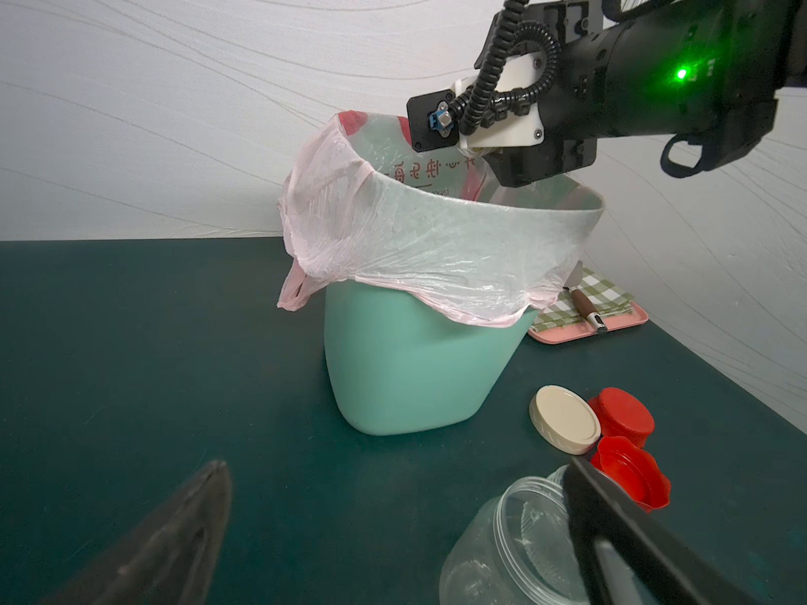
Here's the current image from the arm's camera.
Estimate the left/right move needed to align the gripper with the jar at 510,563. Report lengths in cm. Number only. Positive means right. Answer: +6.5
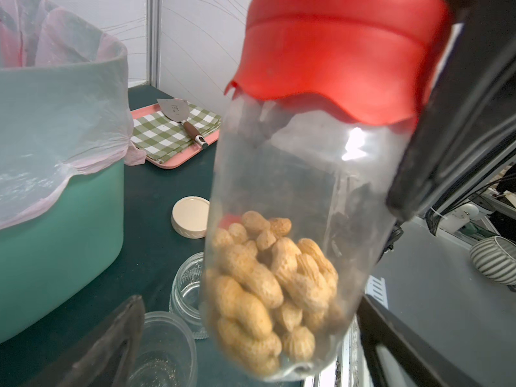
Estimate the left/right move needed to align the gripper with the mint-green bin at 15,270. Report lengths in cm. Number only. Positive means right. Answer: -19.3
